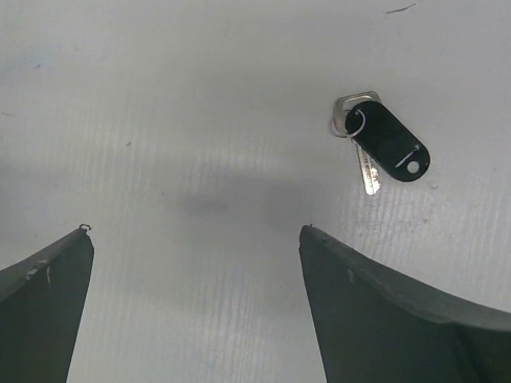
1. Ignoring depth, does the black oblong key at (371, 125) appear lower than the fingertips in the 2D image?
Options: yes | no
no
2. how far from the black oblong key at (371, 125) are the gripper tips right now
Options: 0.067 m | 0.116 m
0.116 m
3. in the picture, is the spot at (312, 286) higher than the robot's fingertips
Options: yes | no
no
